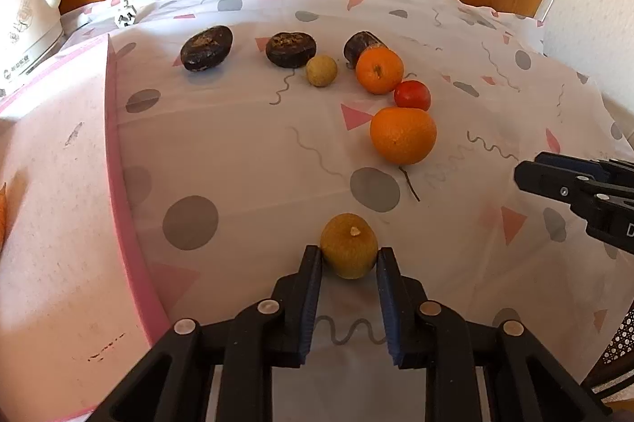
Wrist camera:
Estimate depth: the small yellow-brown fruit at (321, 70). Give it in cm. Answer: Approx. 20.2 cm.
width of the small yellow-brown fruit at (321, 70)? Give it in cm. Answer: Approx. 2.6 cm.
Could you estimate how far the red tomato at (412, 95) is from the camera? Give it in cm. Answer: Approx. 20.2 cm.
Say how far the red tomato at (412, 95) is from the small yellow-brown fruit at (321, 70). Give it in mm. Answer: Approx. 72 mm.
